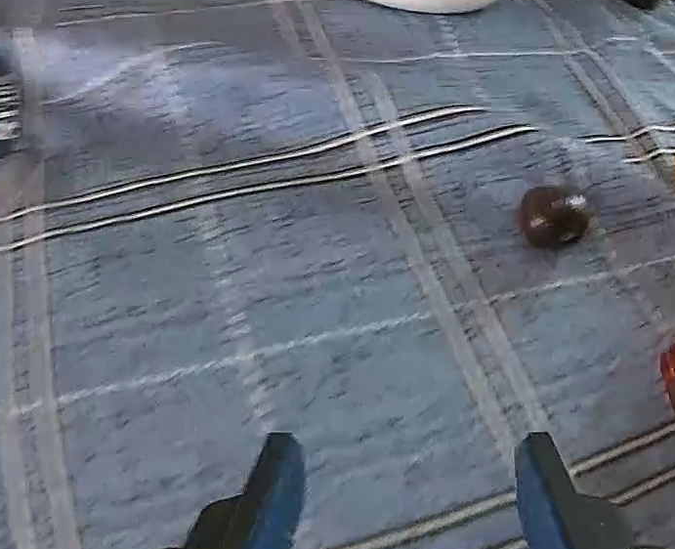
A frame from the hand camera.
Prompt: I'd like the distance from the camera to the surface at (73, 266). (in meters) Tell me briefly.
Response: The distance from the camera to the surface at (73, 266) is 0.211 meters.

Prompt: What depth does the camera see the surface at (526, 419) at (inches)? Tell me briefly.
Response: Along the camera's viewing axis, the surface at (526, 419) is 7.5 inches out.

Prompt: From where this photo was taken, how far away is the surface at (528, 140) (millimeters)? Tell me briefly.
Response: The camera sees the surface at (528, 140) at a depth of 239 millimeters.

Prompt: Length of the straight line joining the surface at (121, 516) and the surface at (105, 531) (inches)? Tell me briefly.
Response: The surface at (121, 516) and the surface at (105, 531) sit about 0.3 inches from each other.

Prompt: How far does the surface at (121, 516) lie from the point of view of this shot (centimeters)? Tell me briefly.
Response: The surface at (121, 516) appears at a camera distance of 16.2 centimeters.

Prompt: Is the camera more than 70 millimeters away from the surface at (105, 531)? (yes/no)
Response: yes

